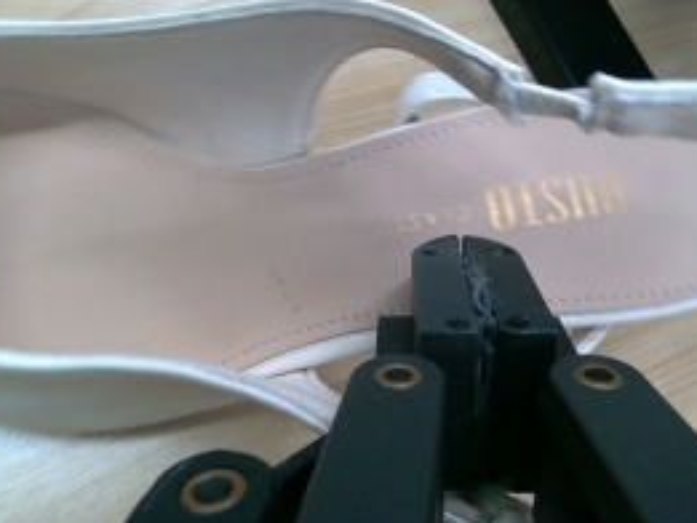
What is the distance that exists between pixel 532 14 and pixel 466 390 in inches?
6.55

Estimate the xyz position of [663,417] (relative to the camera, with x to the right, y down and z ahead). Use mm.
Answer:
(36, 18, 63)

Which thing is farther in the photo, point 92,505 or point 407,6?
point 407,6

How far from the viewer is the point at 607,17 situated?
208 mm

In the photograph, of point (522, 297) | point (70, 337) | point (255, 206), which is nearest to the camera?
point (522, 297)

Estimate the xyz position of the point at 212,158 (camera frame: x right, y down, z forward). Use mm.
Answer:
(-35, -27, 157)

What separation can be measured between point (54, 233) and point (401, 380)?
0.098 meters

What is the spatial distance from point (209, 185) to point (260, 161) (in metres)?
0.015

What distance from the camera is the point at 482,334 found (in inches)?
3.29

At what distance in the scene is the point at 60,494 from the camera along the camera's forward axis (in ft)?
0.427

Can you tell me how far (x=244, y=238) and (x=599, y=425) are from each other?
106 millimetres

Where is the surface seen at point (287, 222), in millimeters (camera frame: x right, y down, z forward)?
(-15, -10, 152)

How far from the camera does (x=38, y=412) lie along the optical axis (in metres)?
0.128

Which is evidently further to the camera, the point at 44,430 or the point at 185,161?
the point at 185,161

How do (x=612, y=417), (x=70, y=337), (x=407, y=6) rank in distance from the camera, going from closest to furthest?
(x=612, y=417)
(x=70, y=337)
(x=407, y=6)

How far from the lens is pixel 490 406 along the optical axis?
0.082m

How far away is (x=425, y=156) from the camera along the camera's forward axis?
6.11 inches

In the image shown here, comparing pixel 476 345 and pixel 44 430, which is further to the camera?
pixel 44 430

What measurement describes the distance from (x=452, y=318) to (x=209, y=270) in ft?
0.258

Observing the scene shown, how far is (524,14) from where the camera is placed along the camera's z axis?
201 millimetres

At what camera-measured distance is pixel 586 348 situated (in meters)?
0.168

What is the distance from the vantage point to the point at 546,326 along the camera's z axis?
8.1 centimetres

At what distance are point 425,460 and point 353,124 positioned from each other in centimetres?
13.3
